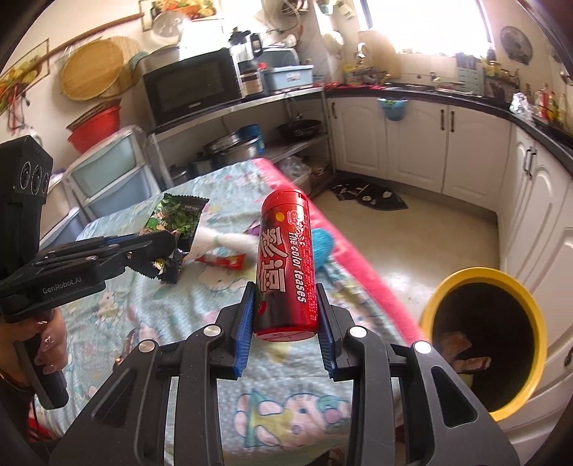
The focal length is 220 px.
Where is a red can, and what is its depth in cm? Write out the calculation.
Pixel: (287, 262)
Edge pixels: (257, 265), (314, 265)
Size in the image = 314 - 257 = 57 px
True size ≈ 2.9 cm
Depth = focal length * true size / size in the image = 220 * 2.9 / 57 = 11.2 cm
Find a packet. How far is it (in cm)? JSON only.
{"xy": [176, 219], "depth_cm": 16.0}
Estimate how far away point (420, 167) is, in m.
1.160
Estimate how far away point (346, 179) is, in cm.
161.6
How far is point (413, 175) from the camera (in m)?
1.235
